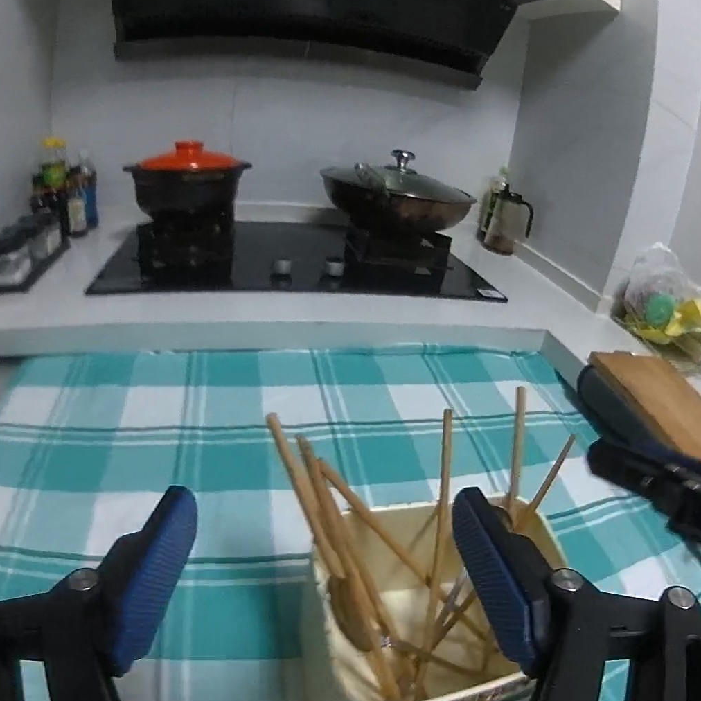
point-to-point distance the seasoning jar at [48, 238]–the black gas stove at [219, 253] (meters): 0.37
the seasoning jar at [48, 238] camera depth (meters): 0.70
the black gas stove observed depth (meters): 0.76
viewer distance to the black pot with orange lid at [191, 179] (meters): 0.66
